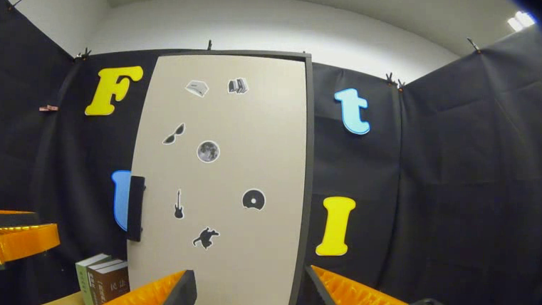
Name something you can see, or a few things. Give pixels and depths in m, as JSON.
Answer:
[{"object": "dark vertical handle", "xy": [137, 208], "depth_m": 0.356}]

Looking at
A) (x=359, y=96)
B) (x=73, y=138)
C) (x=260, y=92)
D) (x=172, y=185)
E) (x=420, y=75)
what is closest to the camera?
(x=172, y=185)

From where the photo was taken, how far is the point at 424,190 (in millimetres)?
858

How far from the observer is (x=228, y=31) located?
1.156m

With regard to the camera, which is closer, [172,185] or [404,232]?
[172,185]

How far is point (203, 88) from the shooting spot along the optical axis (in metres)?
0.436

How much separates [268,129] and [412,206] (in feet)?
2.855

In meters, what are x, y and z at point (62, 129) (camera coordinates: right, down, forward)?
(-0.918, -0.143, 0.694)

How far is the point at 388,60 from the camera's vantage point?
1.224 meters

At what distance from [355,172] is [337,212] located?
0.716 ft

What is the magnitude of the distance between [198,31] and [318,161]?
3.514 ft

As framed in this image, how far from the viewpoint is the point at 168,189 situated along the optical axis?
1.240 ft

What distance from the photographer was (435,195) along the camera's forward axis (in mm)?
794

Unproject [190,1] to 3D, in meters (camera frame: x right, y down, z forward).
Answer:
(-0.520, -1.239, 1.213)

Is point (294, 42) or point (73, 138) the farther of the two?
point (294, 42)

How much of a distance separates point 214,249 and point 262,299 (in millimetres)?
155

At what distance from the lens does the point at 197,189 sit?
388mm

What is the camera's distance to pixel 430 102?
92.1 cm
